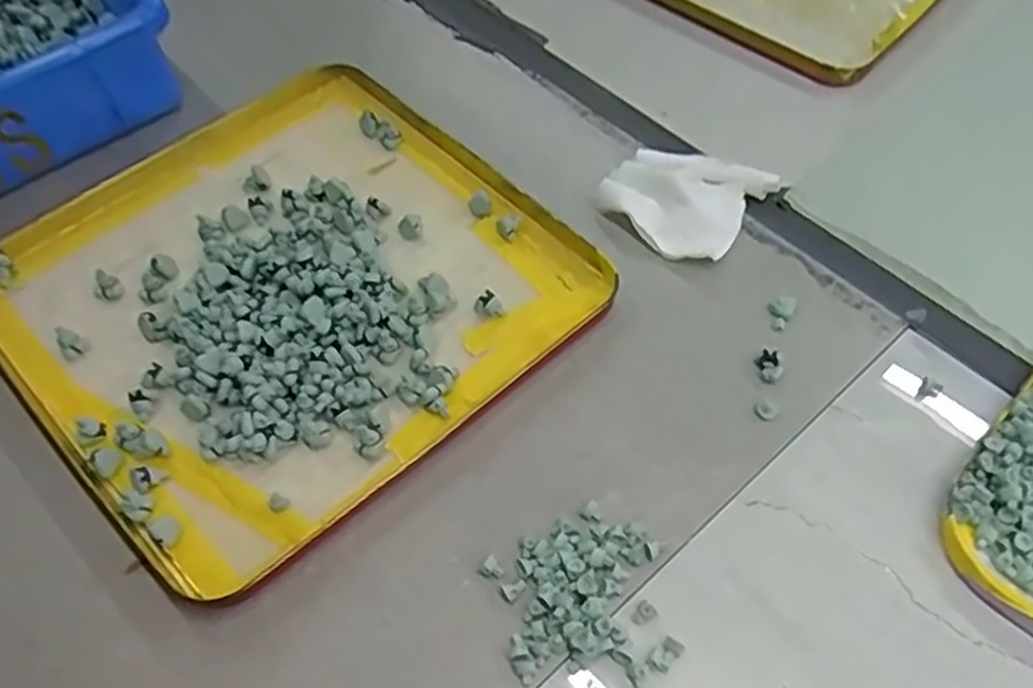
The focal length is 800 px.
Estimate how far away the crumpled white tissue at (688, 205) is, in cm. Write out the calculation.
Endpoints: (596, 197), (780, 181)
Real size: about 9.6 cm
Size in pixels = sqrt((780 - 596)^2 + (197 - 181)^2) = 185 px
Depth = focal length * real size / size in pixels = 800 * 9.6 / 185 = 41.5 cm
